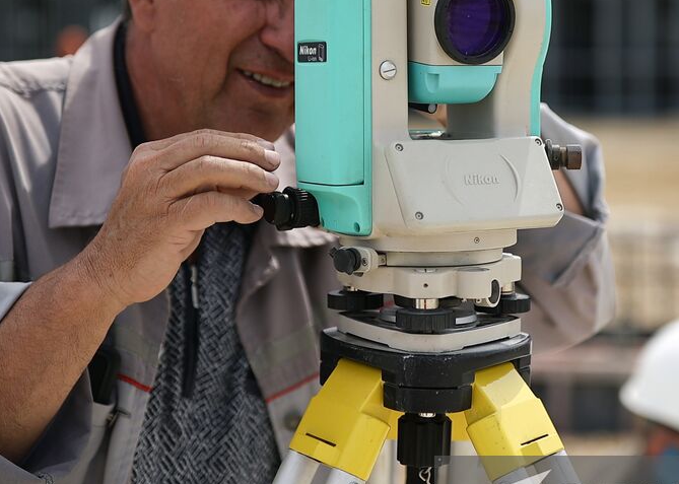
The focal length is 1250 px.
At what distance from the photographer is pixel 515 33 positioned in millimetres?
1319

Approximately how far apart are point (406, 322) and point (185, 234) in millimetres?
241

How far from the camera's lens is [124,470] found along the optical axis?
1.50 metres

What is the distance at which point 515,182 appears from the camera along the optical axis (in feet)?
4.26

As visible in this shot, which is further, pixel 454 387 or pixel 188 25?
pixel 188 25

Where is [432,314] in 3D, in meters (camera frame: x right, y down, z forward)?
(0.10, 0.07, 1.28)

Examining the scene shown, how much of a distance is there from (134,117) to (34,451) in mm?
490

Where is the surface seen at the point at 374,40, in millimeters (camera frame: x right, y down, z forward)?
(35, -205, 1260)

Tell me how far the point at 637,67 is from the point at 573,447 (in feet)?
60.5

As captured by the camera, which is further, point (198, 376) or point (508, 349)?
point (198, 376)

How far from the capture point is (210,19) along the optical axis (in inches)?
62.4

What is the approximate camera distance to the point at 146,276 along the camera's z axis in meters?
1.28

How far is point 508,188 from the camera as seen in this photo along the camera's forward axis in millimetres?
1292

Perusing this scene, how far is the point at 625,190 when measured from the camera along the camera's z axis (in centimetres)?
1401

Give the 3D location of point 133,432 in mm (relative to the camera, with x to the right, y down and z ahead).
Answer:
(-243, 224, 1505)

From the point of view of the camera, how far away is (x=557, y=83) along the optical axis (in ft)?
78.0

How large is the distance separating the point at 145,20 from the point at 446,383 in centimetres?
70

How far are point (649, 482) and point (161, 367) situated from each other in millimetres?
1327

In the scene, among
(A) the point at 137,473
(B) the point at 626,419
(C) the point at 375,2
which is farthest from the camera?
(B) the point at 626,419

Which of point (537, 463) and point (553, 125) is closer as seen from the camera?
point (537, 463)

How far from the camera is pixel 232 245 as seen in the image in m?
1.69

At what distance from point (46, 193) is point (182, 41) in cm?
26

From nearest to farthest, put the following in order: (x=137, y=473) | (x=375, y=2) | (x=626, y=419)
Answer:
(x=375, y=2)
(x=137, y=473)
(x=626, y=419)
